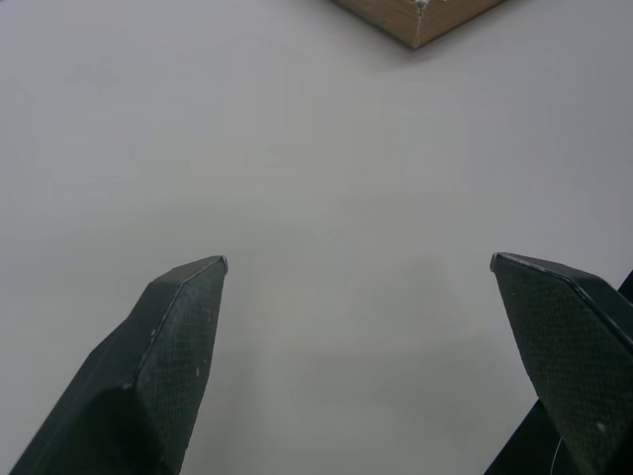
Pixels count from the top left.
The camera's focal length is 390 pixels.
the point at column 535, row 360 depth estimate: 8.1 centimetres.
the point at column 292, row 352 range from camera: 11.1 centimetres.
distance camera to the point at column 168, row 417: 6.3 centimetres.
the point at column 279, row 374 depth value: 10.7 centimetres.
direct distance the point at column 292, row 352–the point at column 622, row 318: 7.7 centimetres.
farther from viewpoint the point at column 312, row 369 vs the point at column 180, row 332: The point at column 312, row 369.
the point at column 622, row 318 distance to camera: 6.2 centimetres.
